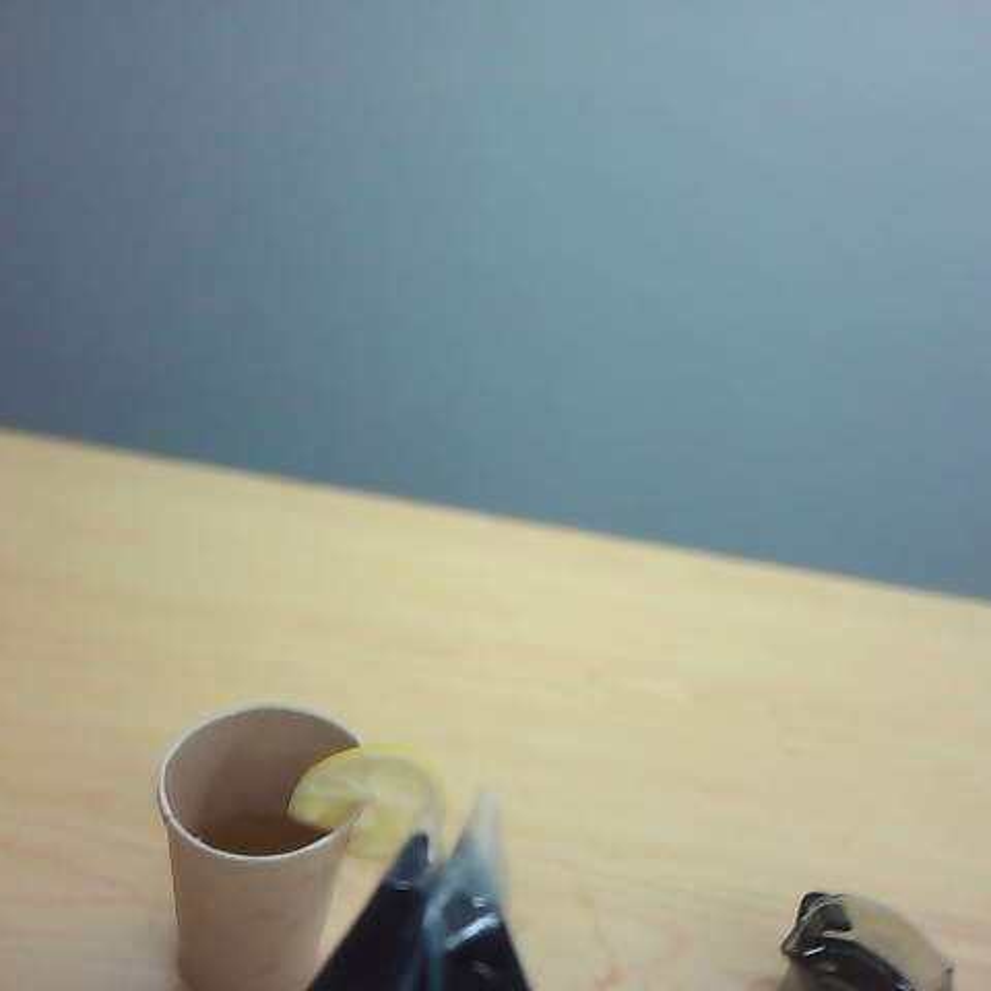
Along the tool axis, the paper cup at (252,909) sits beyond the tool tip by 15 centimetres.
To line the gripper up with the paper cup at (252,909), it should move 9 centimetres left and 20 centimetres down.
